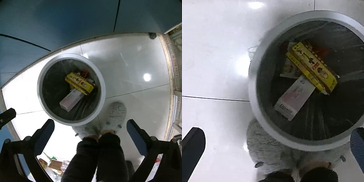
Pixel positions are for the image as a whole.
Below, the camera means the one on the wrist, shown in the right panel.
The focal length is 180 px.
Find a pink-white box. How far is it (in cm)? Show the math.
Position in the image: (292, 98)
Edge pixels: (286, 90), (304, 104)
Size in pixels = √((304 − 286)² + (104 − 90)²) = 23 px
True size ≈ 4.7 cm
Distance = focal length × true size / size in pixels = 180 × 4.7 / 23 = 36.8 cm
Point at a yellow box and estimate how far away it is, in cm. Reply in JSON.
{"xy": [311, 66], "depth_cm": 42.1}
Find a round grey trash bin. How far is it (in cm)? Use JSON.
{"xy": [252, 94], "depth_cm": 30.1}
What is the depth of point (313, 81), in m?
0.416
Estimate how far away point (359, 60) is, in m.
0.349
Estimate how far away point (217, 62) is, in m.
0.553
